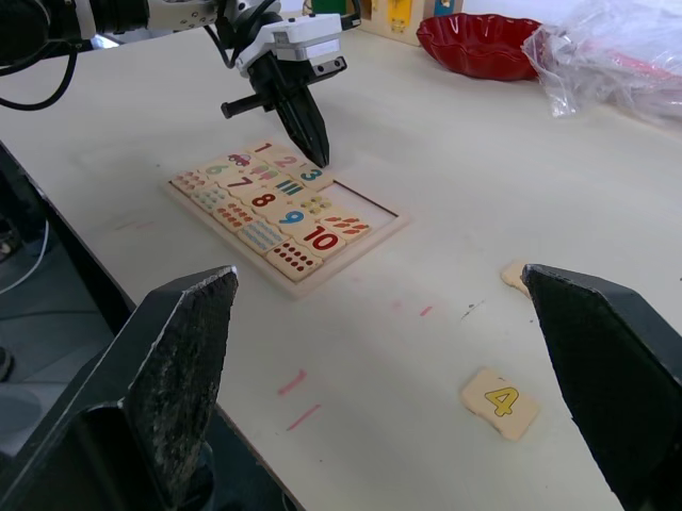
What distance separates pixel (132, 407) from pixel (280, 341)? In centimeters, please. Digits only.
20.3

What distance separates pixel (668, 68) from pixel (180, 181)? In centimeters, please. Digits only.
53.6

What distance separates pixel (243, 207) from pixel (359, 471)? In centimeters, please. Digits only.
23.1

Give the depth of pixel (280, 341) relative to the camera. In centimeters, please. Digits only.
25.6

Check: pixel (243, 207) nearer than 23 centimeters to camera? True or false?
false

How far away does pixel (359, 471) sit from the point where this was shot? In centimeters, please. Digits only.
19.8

